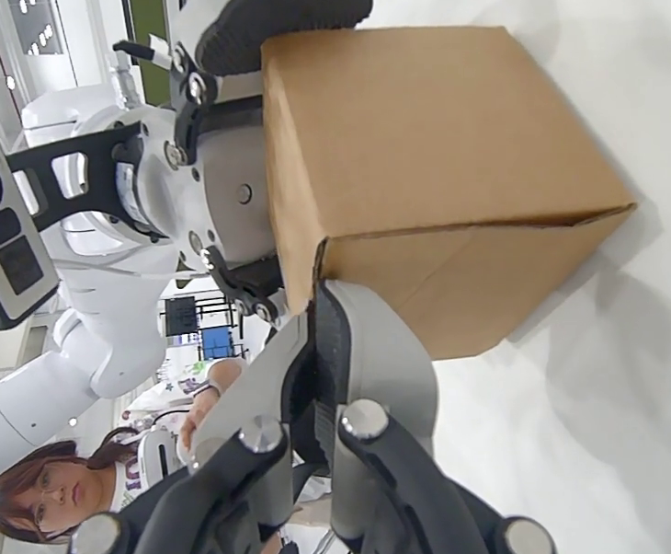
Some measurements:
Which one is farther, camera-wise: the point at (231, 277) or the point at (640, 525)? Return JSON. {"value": "point at (231, 277)"}
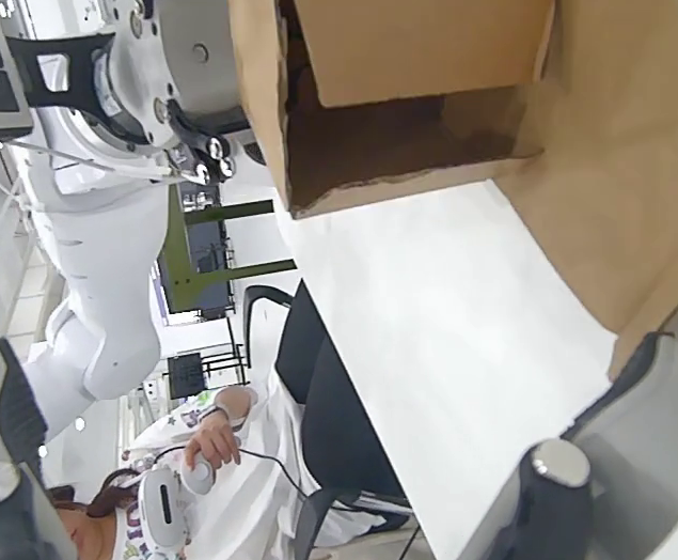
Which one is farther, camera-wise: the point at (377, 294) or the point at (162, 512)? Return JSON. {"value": "point at (162, 512)"}
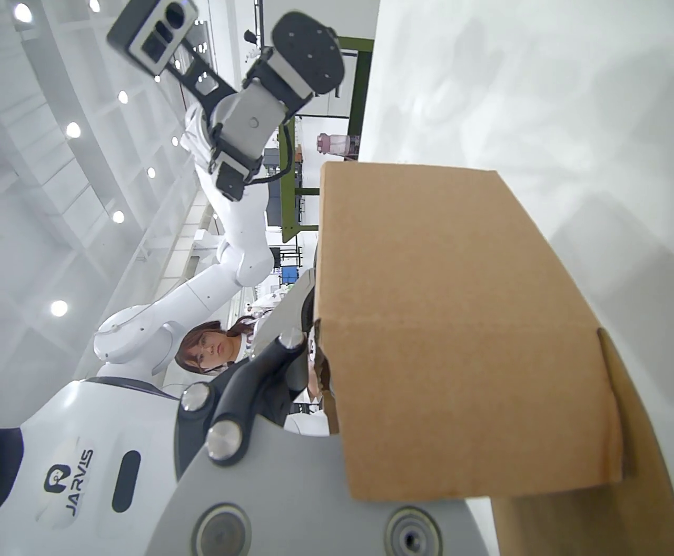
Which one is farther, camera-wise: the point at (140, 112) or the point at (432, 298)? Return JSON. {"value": "point at (140, 112)"}
